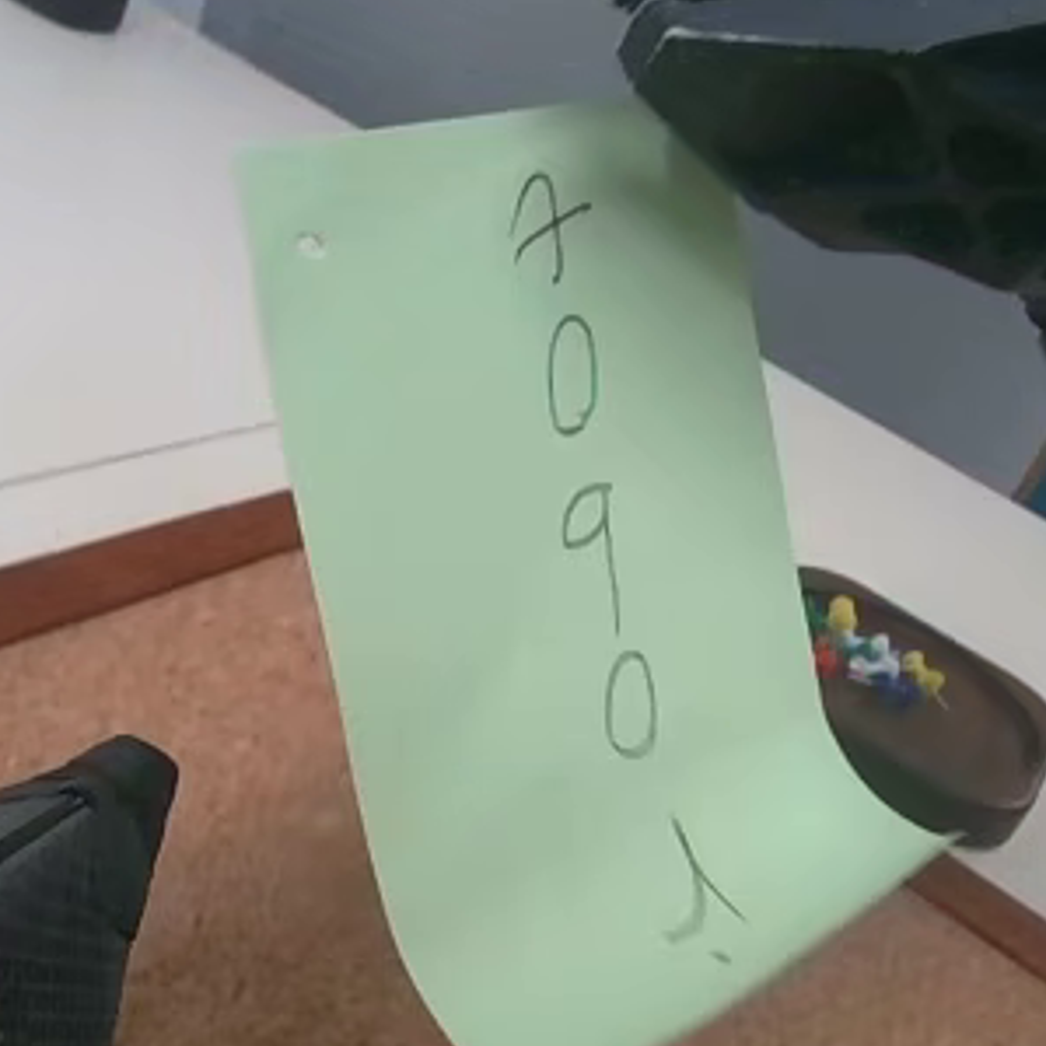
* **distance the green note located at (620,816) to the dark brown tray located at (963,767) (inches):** 10
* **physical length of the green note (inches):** 3
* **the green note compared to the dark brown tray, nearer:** green note
